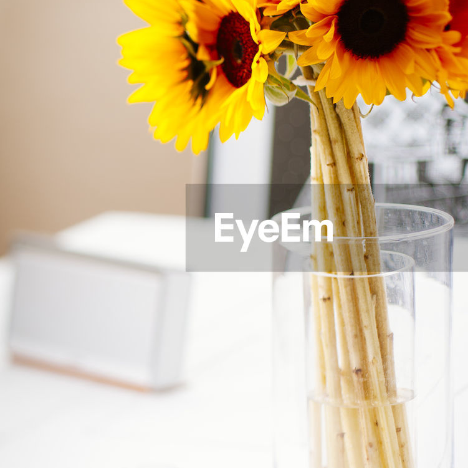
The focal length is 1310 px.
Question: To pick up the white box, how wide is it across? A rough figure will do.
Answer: 0.20 metres

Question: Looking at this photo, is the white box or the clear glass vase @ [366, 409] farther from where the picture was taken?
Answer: The white box

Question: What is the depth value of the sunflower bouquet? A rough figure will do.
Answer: 0.95 metres

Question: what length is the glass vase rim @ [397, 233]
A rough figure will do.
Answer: 0.15 metres

